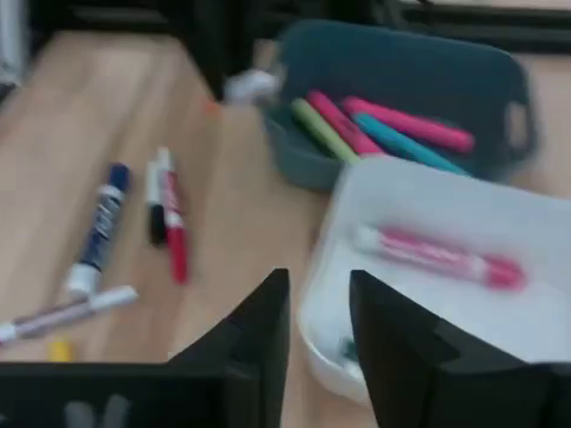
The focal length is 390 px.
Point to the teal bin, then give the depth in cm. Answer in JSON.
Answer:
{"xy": [402, 60], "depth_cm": 35.0}

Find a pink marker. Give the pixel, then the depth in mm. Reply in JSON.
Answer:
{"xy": [437, 257], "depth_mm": 274}

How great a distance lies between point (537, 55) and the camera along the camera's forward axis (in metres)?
0.46

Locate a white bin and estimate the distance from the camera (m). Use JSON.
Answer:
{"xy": [568, 262], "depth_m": 0.263}

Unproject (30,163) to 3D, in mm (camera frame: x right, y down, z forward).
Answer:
(-233, -46, 348)

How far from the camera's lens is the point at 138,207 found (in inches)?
12.64

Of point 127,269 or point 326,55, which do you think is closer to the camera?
point 127,269

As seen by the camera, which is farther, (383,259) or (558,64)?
(558,64)

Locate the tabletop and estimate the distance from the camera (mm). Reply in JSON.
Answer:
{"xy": [32, 178], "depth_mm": 338}

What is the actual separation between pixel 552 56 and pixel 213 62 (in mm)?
456

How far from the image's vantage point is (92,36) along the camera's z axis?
0.47m

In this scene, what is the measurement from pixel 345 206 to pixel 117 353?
183 millimetres

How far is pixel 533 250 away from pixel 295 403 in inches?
7.41

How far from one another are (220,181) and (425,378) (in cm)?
29.4

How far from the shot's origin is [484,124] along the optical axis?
13.79 inches

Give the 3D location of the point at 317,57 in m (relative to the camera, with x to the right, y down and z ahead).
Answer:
(0.029, -0.145, 0.358)

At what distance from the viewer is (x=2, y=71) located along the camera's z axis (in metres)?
0.41

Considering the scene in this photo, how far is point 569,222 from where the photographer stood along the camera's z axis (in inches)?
9.41

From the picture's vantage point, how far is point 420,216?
10.45 inches

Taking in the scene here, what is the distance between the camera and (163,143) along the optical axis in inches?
14.38
